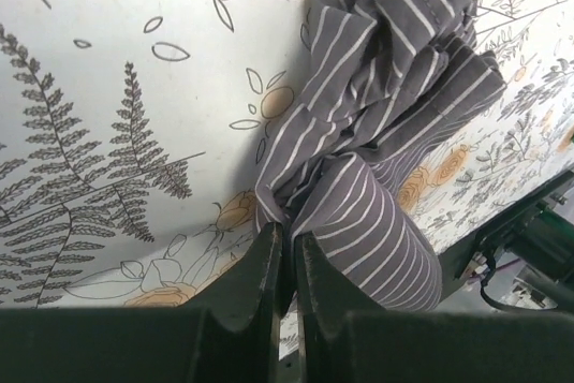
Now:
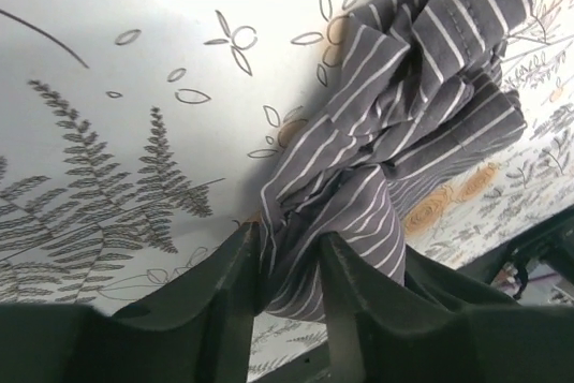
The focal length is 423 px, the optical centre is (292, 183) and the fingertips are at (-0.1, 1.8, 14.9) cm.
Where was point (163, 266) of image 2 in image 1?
[138, 257]
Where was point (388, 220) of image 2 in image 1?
[377, 204]
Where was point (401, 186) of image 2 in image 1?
[390, 164]
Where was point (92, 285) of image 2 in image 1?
[58, 282]
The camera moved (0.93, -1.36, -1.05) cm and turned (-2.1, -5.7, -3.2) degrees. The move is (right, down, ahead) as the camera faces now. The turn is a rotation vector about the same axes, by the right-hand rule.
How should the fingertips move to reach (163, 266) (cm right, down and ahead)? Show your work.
Same point in image 1: (138, 257)
Lens distortion: small
Without the rotation = (138, 257) rotated by (2.1, 5.7, 3.2) degrees = (182, 232)
Shift in y = 232 − 266 = -34 px
Pixels from centre = 232 − 183 = 49 px
Depth = (focal length × move down − pixels from centre × move ahead) ÷ shift = (423 × (-1.36) − 49 × (-1.05)) ÷ (-34) = (-575.28 − (-51.45)) ÷ (-34) = -523.83 ÷ (-34) = 15.4 cm
Right of the camera = (x − centre x) × depth ÷ focal length = (163 − 292) × 15.4 ÷ 423 = -4.7 cm
Down from the camera = (y − centre y) × depth ÷ focal length = (266 − 183) × 15.4 ÷ 423 = 3.0 cm
Offset = (right, down, depth) − fingertips = (-4.7, 3.0, 15.4) − (-0.1, 1.8, 14.9) = (-4.6, 1.2, 0.5) cm
Would the fingertips close on that exact spot? maybe
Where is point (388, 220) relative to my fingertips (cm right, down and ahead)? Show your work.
Same point in image 1: (377, 204)
Lens distortion: small
Without the rotation = (377, 204) rotated by (2.1, 5.7, 3.2) degrees = (421, 195)
Shift in x = 421 − 388 = 33 px
Pixels from centre = 421 − 292 = 129 px
Depth = (focal length × move right − pixels from centre × move ahead) ÷ shift = (423 × 0.93 − 129 × (-1.05)) ÷ 33 = (393.39 − (-135.45)) ÷ 33 = 528.84 ÷ 33 = 16.0 cm
Right of the camera = (x − centre x) × depth ÷ focal length = (388 − 292) × 16.0 ÷ 423 = 3.6 cm
Down from the camera = (y − centre y) × depth ÷ focal length = (220 − 183) × 16.0 ÷ 423 = 1.4 cm
Offset = (right, down, depth) − fingertips = (3.6, 1.4, 16.0) − (-0.1, 1.8, 14.9) = (3.7, -0.4, 1.1) cm
Would the fingertips close on that exact spot? maybe
